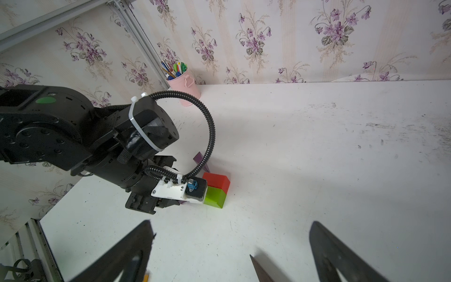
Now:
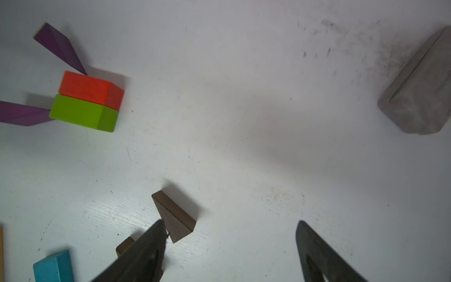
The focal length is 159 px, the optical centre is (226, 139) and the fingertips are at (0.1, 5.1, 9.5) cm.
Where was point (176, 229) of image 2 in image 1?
out of view
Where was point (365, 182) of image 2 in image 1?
out of view
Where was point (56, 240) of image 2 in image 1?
out of view
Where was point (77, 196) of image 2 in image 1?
[195, 256]
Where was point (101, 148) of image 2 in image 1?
[213, 219]
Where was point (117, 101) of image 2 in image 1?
[226, 187]
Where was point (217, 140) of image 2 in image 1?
[297, 215]
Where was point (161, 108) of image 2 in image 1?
[253, 191]
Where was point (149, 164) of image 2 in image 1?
[245, 234]
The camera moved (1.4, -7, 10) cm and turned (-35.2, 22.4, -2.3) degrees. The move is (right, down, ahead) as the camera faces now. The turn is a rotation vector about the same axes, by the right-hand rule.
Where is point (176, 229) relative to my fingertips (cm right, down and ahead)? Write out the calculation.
Match in image 1: out of view, so can't triangulate
Depth ≈ 19.0 cm
Right of the camera ≈ -6.0 cm
Down from the camera ≈ 10.0 cm
From the fingertips = (right, down, depth) - fingertips = (-6.0, 10.0, 19.0) - (0.1, 5.1, 9.5) = (-6.1, 4.9, 9.5) cm
If I closed now, would that point be between the fingertips? no
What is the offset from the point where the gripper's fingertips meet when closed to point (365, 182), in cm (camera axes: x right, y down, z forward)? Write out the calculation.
Match in image 1: out of view, so can't triangulate
Depth ≈ 23.7 cm
Right of the camera ≈ 20.7 cm
Down from the camera ≈ 6.0 cm
From the fingertips = (right, down, depth) - fingertips = (20.7, 6.0, 23.7) - (0.1, 5.1, 9.5) = (20.6, 0.9, 14.2) cm
If I closed now, would that point be between the fingertips? no
